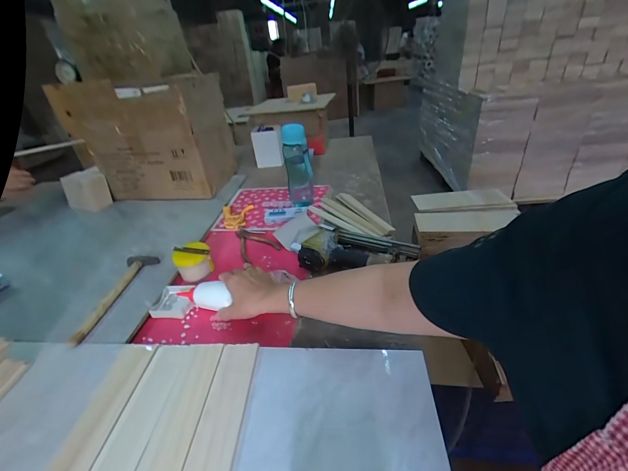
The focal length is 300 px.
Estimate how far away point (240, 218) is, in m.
0.891
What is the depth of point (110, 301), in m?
0.622
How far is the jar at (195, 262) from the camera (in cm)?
68.8
